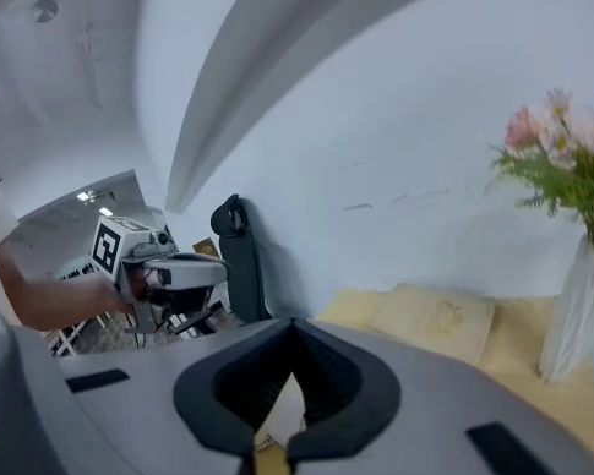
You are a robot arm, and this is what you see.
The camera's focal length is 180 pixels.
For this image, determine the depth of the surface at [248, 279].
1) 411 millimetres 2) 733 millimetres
2
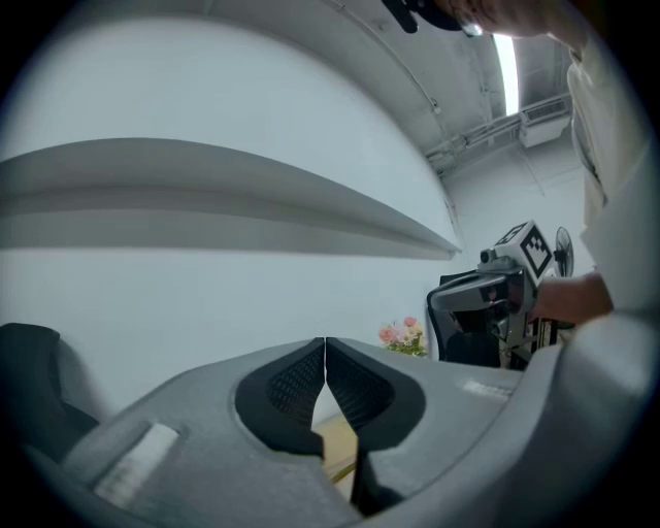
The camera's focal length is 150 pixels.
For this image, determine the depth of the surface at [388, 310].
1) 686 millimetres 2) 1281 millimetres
1
